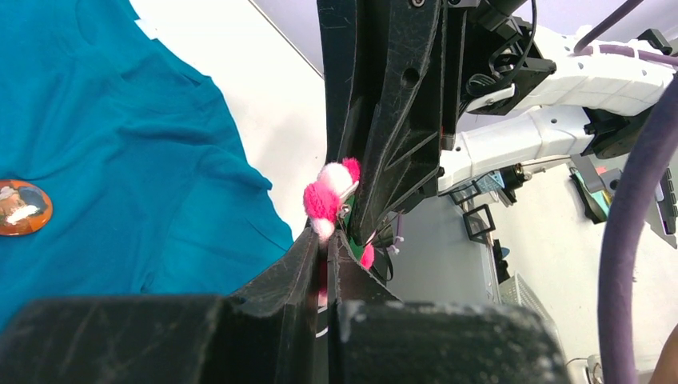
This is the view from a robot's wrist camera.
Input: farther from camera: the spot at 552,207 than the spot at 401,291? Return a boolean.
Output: True
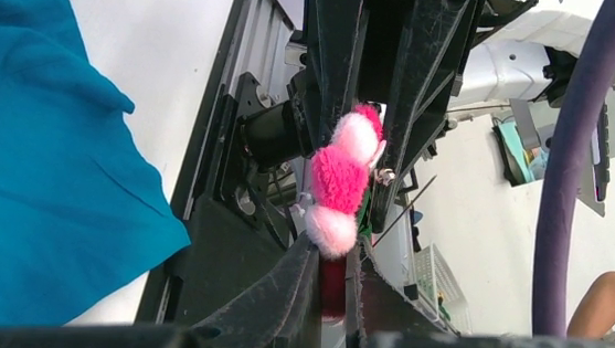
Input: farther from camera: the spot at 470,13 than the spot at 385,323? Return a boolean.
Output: True
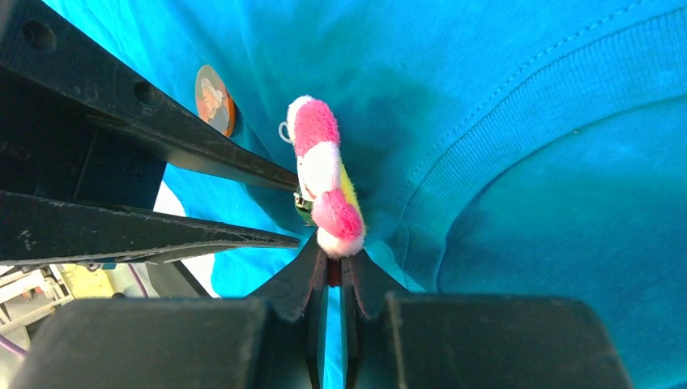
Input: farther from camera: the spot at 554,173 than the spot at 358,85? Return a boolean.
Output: False
